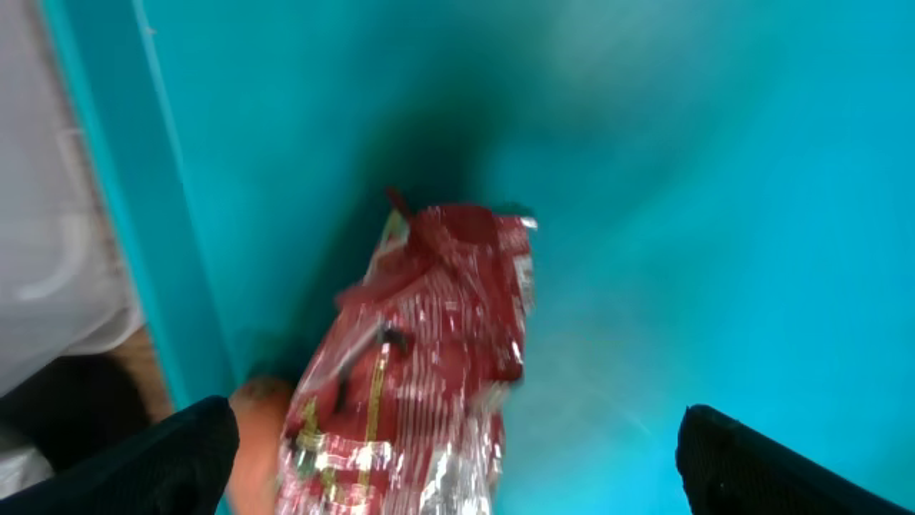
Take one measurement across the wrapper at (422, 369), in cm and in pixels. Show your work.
True size ≈ 5.4 cm
Opposite edges: (320, 347), (507, 388)
Size in pixels = √((507 − 320)² + (388 − 347)²) = 191 px
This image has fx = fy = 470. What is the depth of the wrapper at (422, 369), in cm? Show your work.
Distance = focal length × true size / size in pixels = 470 × 5.4 / 191 = 13.3 cm
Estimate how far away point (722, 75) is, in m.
0.12
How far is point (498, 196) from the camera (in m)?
0.14
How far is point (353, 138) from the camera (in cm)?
13.6
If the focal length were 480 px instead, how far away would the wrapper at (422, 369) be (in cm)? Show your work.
Distance = focal length × true size / size in pixels = 480 × 5.4 / 191 = 13.6 cm
